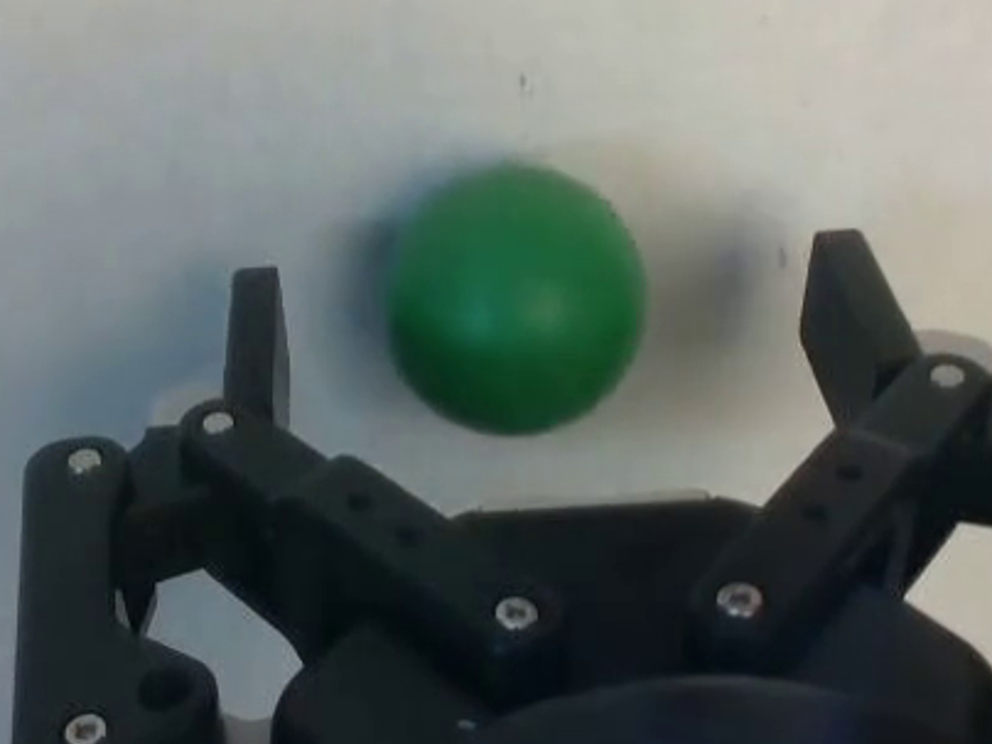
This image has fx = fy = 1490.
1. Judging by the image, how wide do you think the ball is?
About 4.1 cm across.
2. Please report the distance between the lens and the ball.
Estimated at 22.4 cm.
